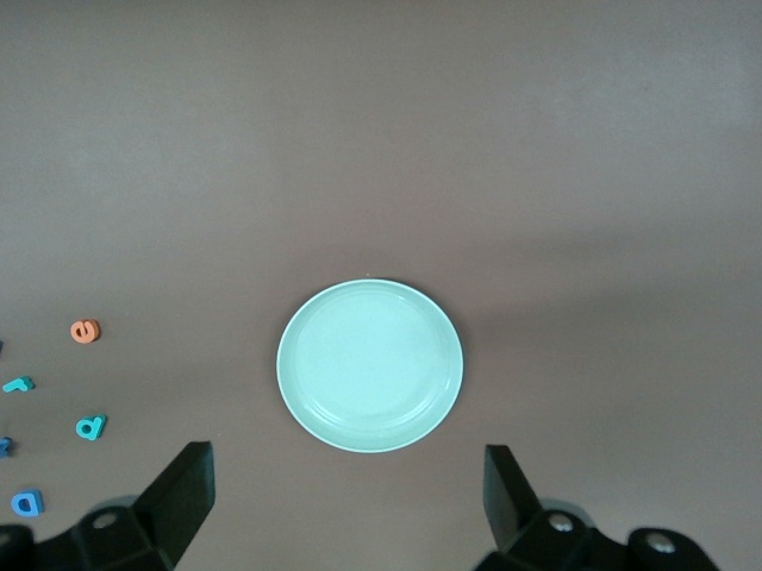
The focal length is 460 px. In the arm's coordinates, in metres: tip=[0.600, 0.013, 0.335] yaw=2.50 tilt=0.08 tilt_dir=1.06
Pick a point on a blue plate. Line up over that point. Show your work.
Blue plate: at (369, 351)
Where the gripper would land: (367, 284)
Offset right in the picture ≈ 0.001 m
Offset up in the picture ≈ -0.078 m
Picture right, in the arm's axes = (cos(yaw), sin(yaw)) = (cos(2.50), sin(2.50)) = (-0.801, 0.598)
Picture up, in the arm's axes = (-sin(yaw), cos(yaw)) = (-0.598, -0.801)
Move = offset right × picture right + offset up × picture up = 0.001 × (-0.801, 0.598) + (-0.078) × (-0.598, -0.801) = (0.046, 0.063) m
Goal = tip + move = (0.600, 0.013) + (0.046, 0.063) = (0.646, 0.076) m
Distance to move = √(0.046² + 0.063²) = 0.078 m
Lined up before the move (within 0.02 m)? 0.078 ≥ 0.02, so no
